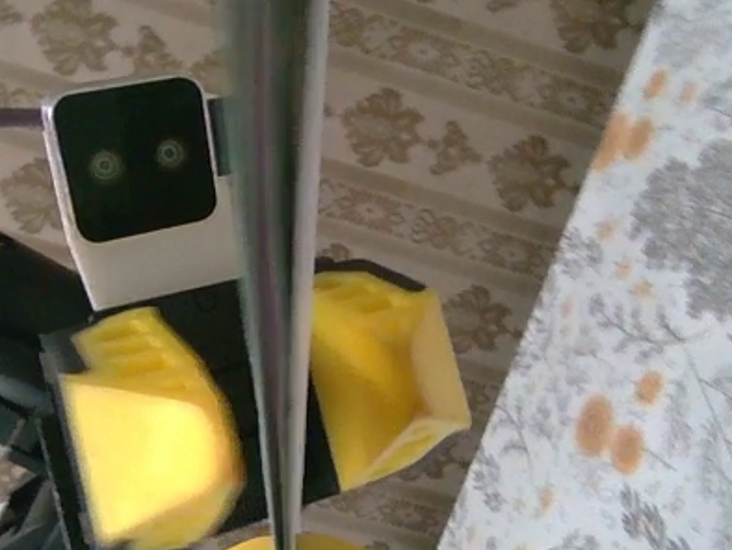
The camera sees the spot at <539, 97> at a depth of 65.1 centimetres.
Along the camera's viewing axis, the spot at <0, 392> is 25.5 centimetres out.
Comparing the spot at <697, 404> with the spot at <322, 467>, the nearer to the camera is the spot at <322, 467>.
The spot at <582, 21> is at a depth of 63.9 centimetres.
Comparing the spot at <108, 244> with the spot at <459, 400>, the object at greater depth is the spot at <108, 244>.
